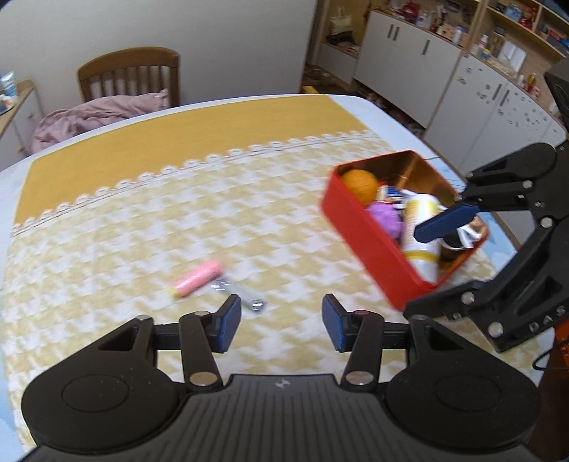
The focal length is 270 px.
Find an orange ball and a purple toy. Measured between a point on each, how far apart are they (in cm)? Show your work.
Orange ball: at (362, 183), depth ≈ 31.1 cm
Purple toy: at (384, 214), depth ≈ 28.9 cm
Offset across the image ≈ 4.3 cm
Depth offset = 31.1 − 28.9 = 2.2 cm
Total distance = √(offset across the image² + depth offset²) = √(4.3² + 2.2²) = 4.8 cm
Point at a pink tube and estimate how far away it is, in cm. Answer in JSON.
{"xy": [210, 270], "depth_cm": 26.6}
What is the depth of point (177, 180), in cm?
34.9
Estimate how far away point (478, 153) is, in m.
1.53
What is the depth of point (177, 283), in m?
0.25
